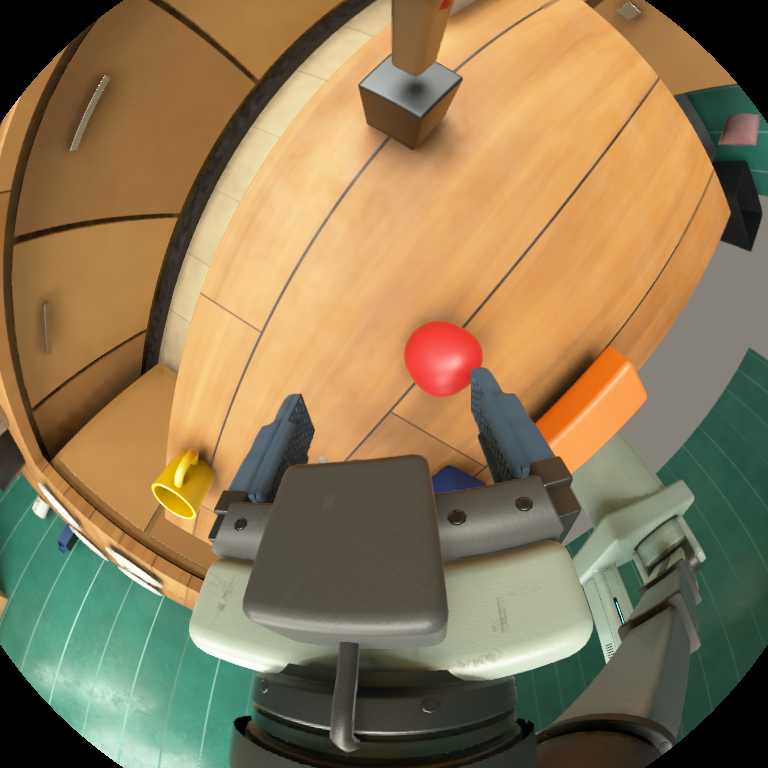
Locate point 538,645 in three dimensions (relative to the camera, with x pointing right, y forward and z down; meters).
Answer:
(0.029, 0.030, 0.048)

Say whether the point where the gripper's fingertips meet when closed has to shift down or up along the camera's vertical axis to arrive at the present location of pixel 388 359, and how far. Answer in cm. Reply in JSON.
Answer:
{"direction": "up", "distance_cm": 3.0}

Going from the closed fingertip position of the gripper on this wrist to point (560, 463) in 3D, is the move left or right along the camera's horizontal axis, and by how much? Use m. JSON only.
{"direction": "right", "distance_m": 0.056}

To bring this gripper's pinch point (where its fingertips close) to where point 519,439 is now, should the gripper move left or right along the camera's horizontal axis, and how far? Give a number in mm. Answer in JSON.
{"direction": "right", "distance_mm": 47}

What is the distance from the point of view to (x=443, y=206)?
0.16 metres

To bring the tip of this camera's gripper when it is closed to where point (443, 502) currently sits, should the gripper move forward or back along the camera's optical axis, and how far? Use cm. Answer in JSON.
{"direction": "back", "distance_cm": 9.1}

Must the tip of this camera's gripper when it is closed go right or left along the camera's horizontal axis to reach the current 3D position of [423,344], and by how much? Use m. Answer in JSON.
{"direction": "right", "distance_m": 0.023}

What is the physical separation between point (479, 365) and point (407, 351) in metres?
0.05

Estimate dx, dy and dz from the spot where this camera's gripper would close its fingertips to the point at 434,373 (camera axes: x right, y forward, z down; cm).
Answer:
(3.0, 1.7, -1.7)

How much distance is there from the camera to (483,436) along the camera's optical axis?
5.15 inches

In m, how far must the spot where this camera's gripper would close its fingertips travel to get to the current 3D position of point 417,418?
0.10

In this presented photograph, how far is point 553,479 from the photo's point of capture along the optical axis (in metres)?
0.07

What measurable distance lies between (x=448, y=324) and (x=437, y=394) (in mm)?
47

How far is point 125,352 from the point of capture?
0.88 metres

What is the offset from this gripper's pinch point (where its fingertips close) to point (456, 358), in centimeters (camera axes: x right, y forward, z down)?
(4.3, 1.1, -2.6)

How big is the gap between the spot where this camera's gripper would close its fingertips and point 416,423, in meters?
0.10

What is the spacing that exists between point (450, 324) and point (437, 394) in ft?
0.16

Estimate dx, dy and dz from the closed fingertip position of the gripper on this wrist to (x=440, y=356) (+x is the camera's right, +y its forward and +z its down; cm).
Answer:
(3.3, 1.4, -2.7)

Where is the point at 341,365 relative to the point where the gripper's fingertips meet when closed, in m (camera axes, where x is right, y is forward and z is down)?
(-0.037, 0.069, -0.025)

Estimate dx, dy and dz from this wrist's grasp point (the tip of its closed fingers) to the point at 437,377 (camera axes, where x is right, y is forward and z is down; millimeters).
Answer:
(32, 17, -14)
